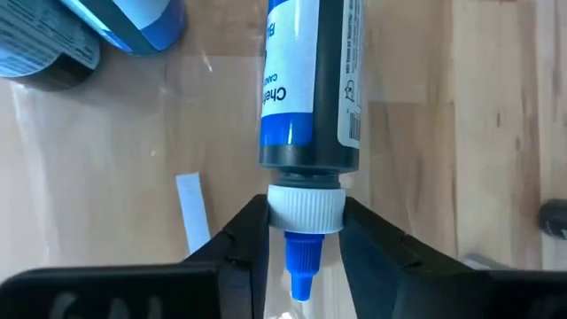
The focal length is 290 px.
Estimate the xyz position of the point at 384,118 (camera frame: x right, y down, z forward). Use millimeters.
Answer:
(44, -20, 128)

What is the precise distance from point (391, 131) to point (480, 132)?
0.044 metres

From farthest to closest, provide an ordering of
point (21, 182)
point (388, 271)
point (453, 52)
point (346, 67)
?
point (453, 52), point (21, 182), point (346, 67), point (388, 271)

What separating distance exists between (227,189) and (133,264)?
0.157 feet

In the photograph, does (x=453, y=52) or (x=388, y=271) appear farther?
(x=453, y=52)

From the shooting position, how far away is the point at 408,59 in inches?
5.11

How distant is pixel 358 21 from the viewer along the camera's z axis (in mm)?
89

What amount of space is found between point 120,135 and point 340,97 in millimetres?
89

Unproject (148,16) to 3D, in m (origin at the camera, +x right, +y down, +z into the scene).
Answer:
(-0.046, -0.049, 0.095)

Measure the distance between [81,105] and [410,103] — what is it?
139 mm

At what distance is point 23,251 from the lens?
0.110 meters

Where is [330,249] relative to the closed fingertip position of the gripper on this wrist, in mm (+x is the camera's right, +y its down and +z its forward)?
(10, 19, 15)

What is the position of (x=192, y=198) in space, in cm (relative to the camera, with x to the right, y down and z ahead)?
(-3.8, 1.5, 11.8)

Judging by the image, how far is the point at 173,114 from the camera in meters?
0.118

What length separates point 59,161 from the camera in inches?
4.43

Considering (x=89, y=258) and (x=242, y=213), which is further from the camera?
(x=89, y=258)

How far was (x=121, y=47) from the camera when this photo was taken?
0.348ft

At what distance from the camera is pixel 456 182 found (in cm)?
13.1

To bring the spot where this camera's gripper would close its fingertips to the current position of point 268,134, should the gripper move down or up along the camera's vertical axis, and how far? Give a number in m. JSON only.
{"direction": "up", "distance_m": 0.028}

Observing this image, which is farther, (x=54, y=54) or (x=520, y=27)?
(x=520, y=27)

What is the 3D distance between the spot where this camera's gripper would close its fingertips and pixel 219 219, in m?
0.039

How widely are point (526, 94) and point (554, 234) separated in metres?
0.067

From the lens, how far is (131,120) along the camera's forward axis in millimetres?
116

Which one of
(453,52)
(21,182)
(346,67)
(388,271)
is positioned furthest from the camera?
(453,52)

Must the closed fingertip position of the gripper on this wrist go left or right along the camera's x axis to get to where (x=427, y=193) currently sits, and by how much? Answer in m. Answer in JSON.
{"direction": "right", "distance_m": 0.054}

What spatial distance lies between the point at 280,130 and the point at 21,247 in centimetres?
11.2

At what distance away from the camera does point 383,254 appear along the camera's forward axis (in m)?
0.067
